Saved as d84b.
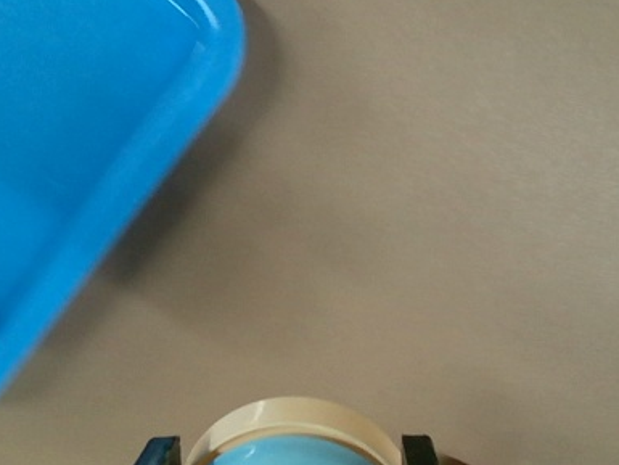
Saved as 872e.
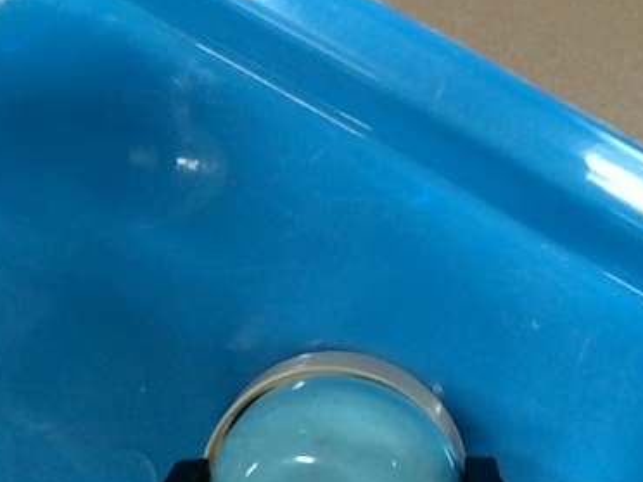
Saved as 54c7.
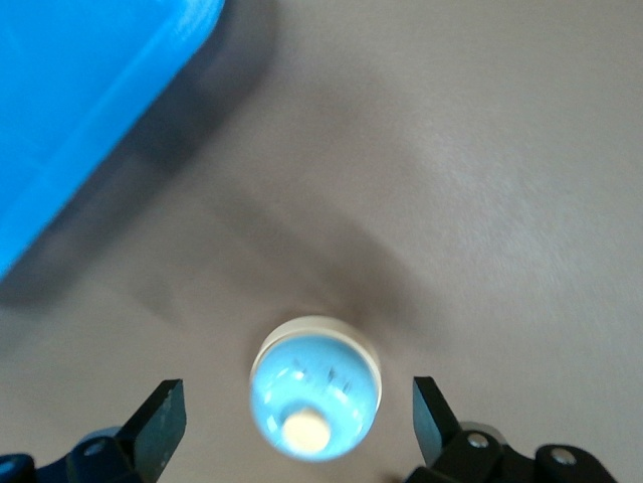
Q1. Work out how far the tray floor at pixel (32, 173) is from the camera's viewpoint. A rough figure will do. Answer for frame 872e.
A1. Roughly 18 cm from the viewpoint.

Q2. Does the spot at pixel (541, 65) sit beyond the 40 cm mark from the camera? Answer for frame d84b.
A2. No

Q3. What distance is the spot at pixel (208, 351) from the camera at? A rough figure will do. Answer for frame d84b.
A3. 33 cm or so.

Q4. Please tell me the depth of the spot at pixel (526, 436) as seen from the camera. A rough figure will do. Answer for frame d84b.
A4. Close to 33 cm.

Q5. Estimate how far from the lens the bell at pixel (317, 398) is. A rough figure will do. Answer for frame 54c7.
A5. Roughly 16 cm from the viewpoint.

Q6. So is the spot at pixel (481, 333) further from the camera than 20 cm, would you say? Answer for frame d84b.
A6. Yes

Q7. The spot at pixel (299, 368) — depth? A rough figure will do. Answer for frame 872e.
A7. That's 15 cm.

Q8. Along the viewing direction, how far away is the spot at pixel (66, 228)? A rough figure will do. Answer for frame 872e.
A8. The depth is 17 cm.

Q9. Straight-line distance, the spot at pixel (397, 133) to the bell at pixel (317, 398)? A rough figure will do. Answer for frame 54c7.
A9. Around 12 cm, point to point.

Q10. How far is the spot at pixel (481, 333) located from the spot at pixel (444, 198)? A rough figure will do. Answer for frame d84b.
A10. It comes to 7 cm.

